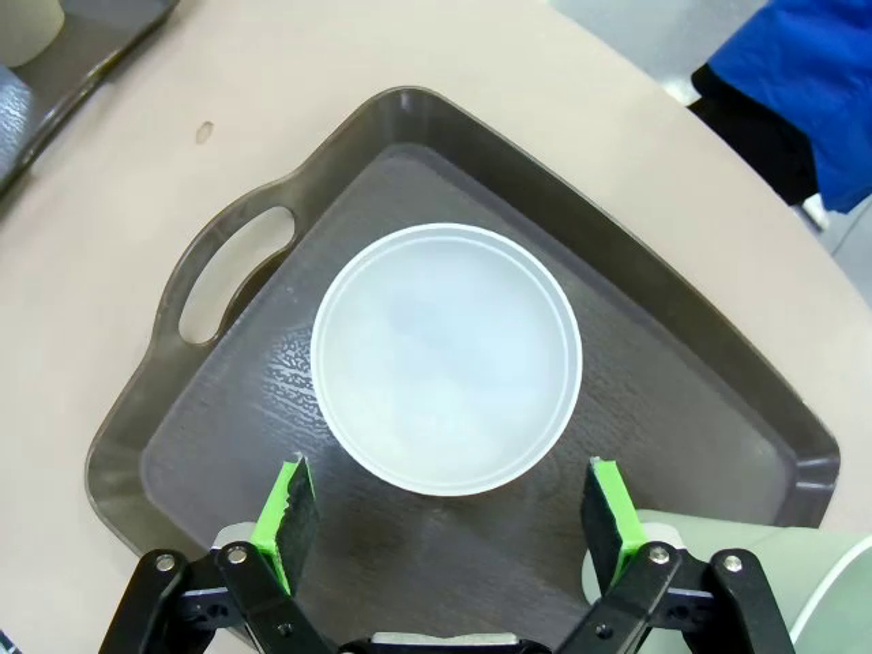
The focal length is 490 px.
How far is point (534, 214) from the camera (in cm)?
27.2
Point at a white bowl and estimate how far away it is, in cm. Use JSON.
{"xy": [447, 359], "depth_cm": 24.7}
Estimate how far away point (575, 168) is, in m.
0.290
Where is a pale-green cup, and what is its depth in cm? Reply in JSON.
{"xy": [801, 556], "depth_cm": 11.4}
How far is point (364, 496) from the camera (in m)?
0.238
